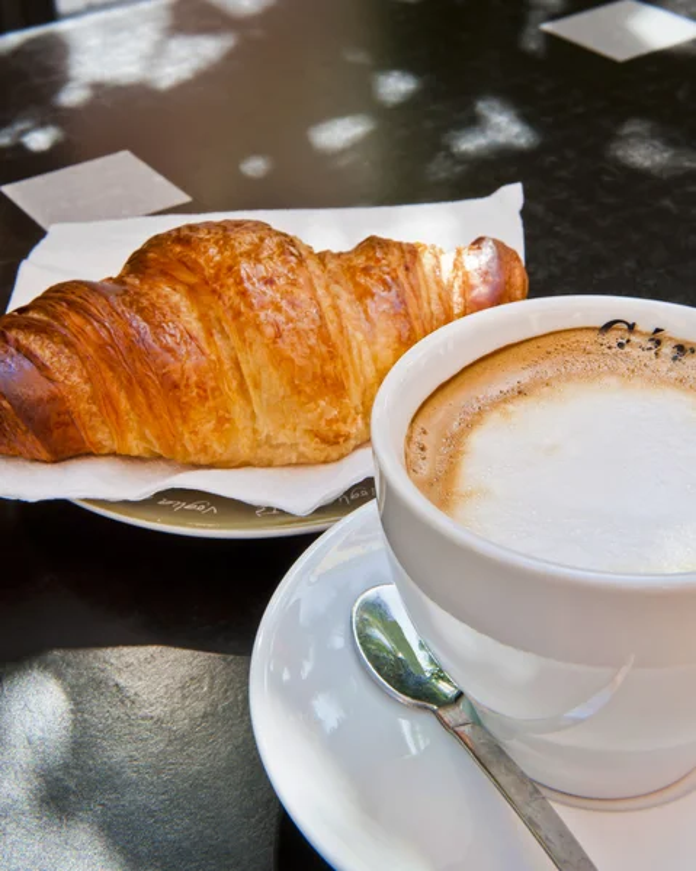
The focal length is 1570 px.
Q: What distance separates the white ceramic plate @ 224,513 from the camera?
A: 0.47 m
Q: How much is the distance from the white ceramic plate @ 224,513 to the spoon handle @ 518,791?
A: 0.15 m
